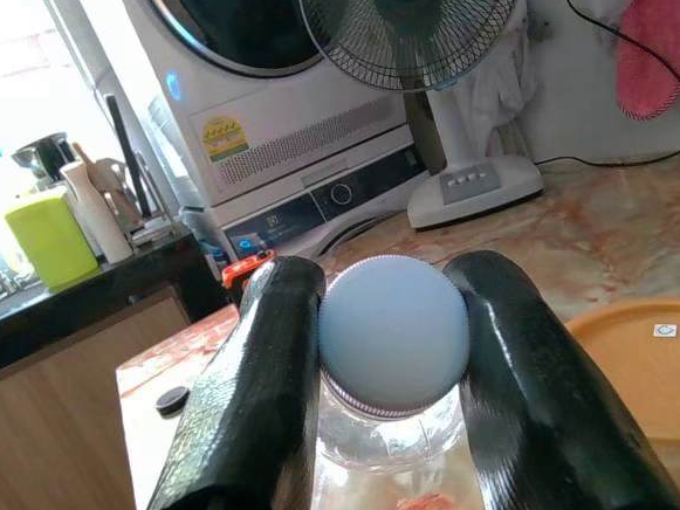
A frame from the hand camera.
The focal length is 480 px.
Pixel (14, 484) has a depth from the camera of 102.3 cm.
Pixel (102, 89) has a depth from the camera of 139.5 cm.
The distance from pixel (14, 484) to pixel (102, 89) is 104.9 cm.
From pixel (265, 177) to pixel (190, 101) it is 22.3 cm.
